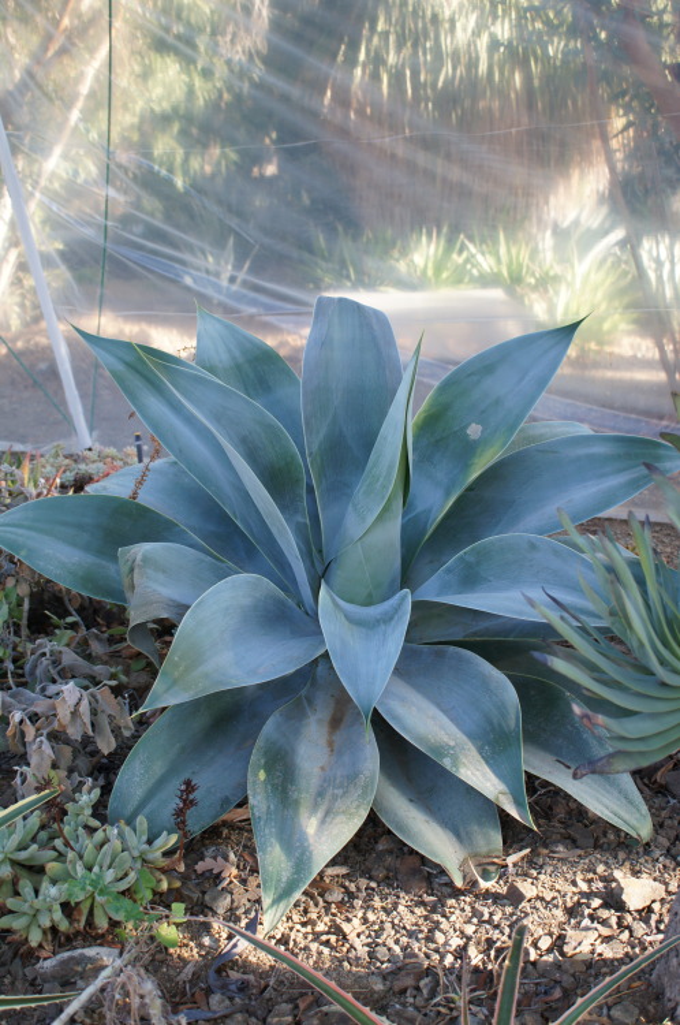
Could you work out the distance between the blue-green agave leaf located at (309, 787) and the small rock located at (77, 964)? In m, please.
about 0.28 meters

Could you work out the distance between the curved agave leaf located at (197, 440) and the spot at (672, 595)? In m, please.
about 0.58 meters

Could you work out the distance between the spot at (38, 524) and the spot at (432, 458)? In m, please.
about 0.46 meters

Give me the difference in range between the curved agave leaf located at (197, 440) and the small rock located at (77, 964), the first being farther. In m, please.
about 0.26 meters

